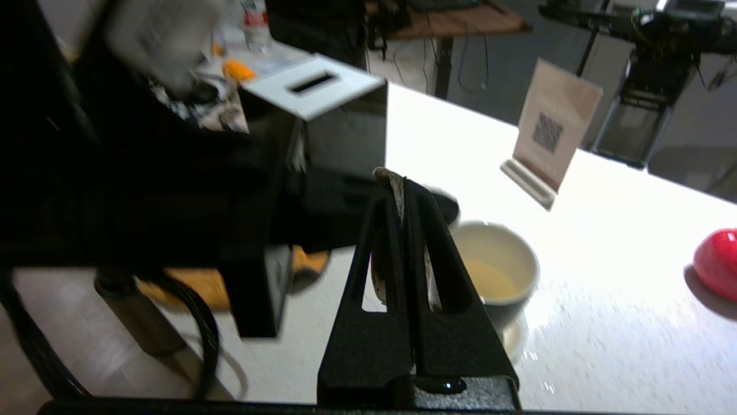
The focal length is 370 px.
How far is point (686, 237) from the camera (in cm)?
45.5
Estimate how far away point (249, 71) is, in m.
0.825
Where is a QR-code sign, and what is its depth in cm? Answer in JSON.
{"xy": [549, 130], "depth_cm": 49.3}
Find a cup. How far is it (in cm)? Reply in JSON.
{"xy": [497, 255], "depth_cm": 35.3}
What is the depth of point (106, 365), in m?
1.108
